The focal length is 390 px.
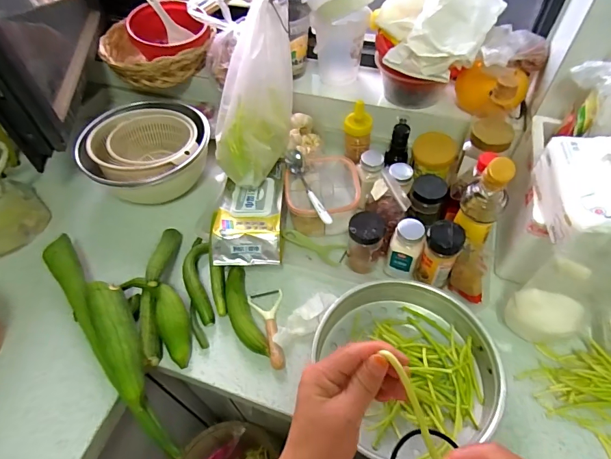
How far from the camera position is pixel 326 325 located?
59.9 cm

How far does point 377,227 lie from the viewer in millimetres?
632

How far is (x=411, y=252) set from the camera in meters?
0.644

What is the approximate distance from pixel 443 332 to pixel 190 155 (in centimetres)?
55.2

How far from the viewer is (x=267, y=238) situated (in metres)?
0.647

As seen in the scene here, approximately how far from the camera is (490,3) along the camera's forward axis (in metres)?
0.685

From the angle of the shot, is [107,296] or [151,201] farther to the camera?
[151,201]

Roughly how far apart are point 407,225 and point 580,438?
367mm

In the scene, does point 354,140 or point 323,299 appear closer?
point 323,299

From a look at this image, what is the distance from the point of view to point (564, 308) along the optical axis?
1.955 feet

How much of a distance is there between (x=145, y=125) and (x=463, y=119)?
2.183 ft

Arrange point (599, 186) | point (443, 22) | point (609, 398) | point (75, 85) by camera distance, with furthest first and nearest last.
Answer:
1. point (75, 85)
2. point (443, 22)
3. point (609, 398)
4. point (599, 186)

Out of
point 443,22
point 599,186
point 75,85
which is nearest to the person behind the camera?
point 599,186

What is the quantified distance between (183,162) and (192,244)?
0.524 feet

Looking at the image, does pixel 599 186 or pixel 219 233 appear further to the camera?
pixel 219 233

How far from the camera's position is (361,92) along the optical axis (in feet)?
2.940

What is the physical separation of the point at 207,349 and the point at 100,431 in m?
0.188

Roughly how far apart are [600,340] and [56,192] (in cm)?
104.9

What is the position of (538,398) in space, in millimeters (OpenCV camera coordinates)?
(337, 244, 580)

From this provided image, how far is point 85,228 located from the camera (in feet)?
2.650

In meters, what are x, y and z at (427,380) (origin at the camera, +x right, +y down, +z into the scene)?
(0.174, 0.216, 0.568)

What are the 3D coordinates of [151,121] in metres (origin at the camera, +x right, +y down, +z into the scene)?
(-0.335, -0.234, 0.840)

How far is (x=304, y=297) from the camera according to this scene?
691mm
